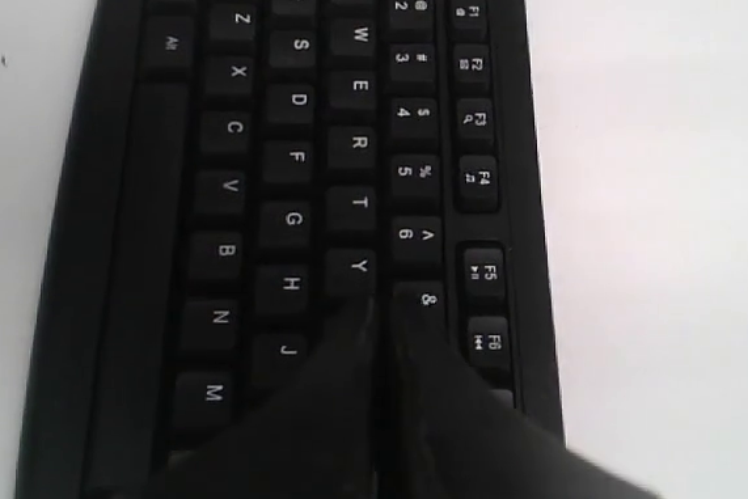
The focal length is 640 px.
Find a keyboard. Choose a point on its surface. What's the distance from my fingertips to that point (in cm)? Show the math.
Where the fingertips would meet: pixel (382, 374), depth ≈ 12.0 cm
Keyboard: pixel (303, 129), depth ≈ 19.6 cm
Forward = object depth − fingertip depth = 19.6 − 12.0 = 7.6 cm
Right of the fingertips ≈ -2.3 cm
Down from the fingertips ≈ -5.3 cm
Straight-line distance = √(forward² + right² + down²) = √(7.6² + (-2.3)² + (-5.3)²) = 9.5 cm
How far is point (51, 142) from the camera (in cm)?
21.1
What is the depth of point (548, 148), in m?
0.221
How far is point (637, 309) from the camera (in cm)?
20.6
